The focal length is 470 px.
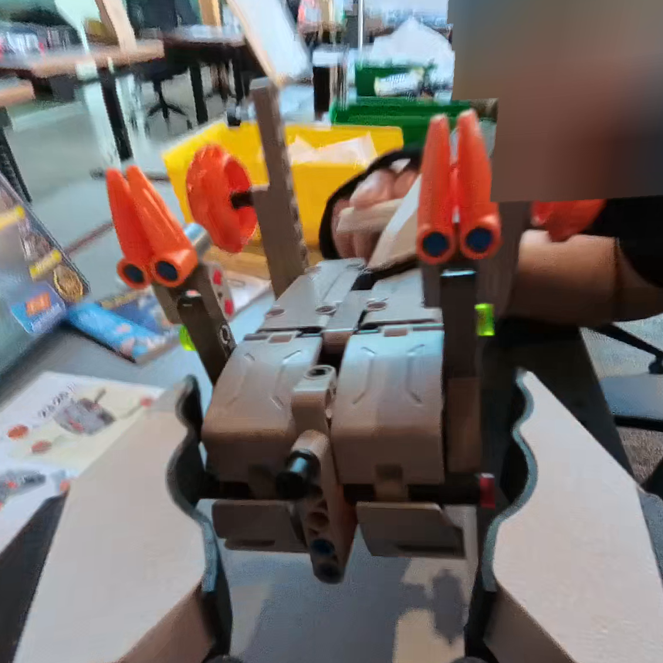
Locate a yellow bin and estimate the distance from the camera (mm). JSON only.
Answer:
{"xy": [331, 166], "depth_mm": 598}

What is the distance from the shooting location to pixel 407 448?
0.097 meters

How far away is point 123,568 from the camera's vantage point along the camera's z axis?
70 mm

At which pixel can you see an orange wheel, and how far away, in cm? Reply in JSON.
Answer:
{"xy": [215, 197], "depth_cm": 17.5}

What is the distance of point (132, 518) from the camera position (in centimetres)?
8.0

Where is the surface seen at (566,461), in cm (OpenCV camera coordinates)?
(4.7, 2.7, 8.8)

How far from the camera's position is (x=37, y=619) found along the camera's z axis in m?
0.063

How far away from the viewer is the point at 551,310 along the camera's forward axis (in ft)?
1.344

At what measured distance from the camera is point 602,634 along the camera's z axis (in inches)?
2.18

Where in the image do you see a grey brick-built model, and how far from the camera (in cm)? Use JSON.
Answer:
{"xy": [325, 398], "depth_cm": 10.0}

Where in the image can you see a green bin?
(392, 105)

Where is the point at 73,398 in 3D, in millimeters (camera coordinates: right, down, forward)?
(-205, 61, 389)

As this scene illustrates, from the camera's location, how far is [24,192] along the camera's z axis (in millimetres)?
2433

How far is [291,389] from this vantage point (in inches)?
4.14
